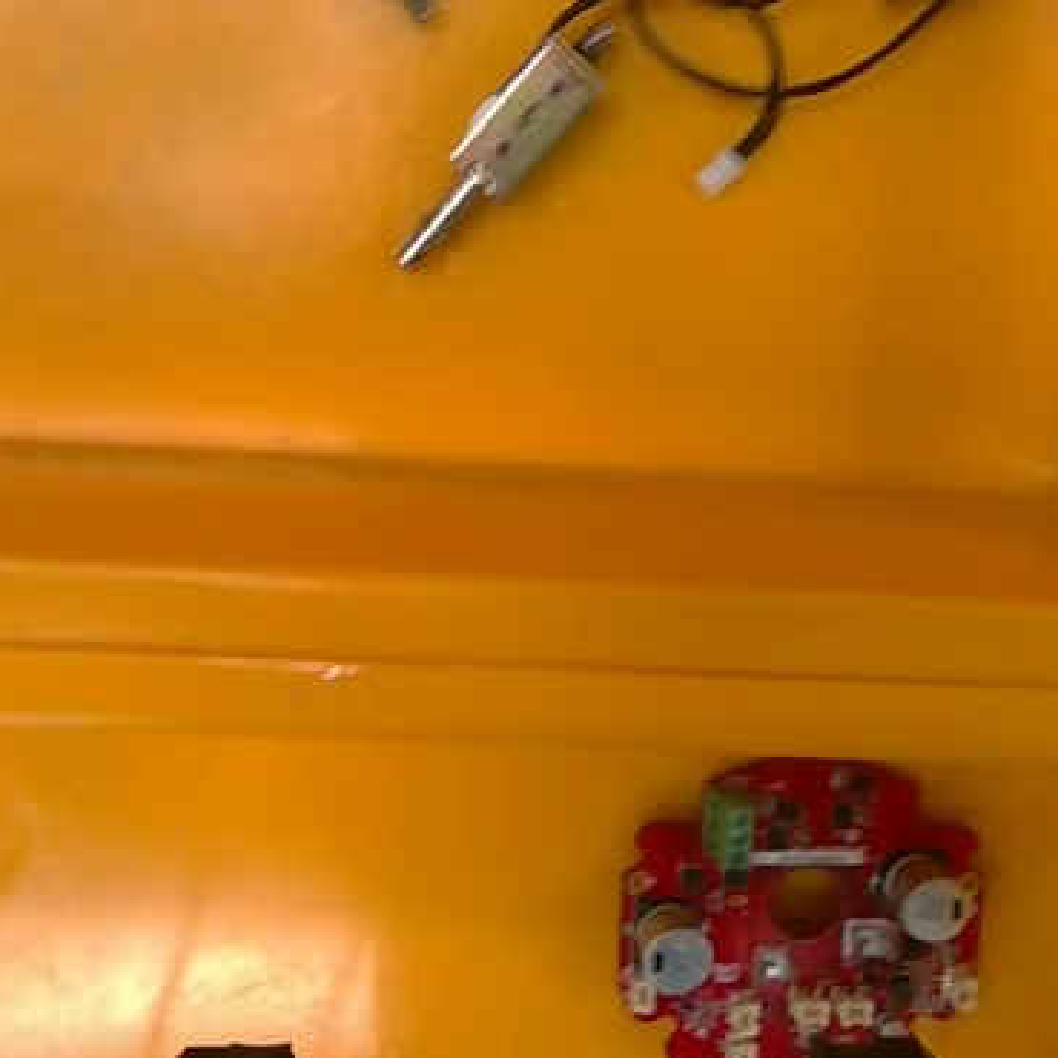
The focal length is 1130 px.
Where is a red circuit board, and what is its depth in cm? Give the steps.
Location: (787, 907)
Edge pixels: (623, 930), (979, 930)
Size in the image = 979 - 623 = 356 px
Physical size: about 9.0 cm
Distance from the camera = focal length * physical size / size in the image = 1130 * 9.0 / 356 = 28.6 cm
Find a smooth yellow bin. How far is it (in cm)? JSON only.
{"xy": [431, 907], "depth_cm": 28.3}
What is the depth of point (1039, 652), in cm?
20.0
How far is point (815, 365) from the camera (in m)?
0.248
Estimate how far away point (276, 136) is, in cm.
22.8
